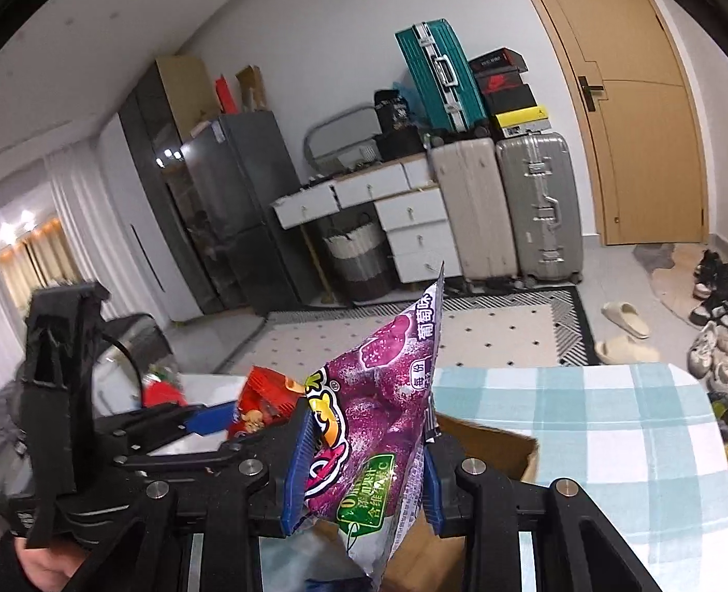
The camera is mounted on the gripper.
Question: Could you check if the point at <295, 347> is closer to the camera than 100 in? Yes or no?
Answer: Yes

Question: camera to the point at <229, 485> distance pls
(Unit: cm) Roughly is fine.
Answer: Approx. 6 cm

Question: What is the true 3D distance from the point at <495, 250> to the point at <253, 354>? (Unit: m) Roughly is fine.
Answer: Approx. 1.72 m

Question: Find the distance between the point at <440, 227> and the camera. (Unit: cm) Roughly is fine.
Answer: Approx. 182 cm

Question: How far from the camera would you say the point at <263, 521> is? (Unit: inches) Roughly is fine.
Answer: Approx. 2 in

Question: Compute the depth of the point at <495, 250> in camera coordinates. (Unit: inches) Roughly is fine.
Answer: Approx. 68 in

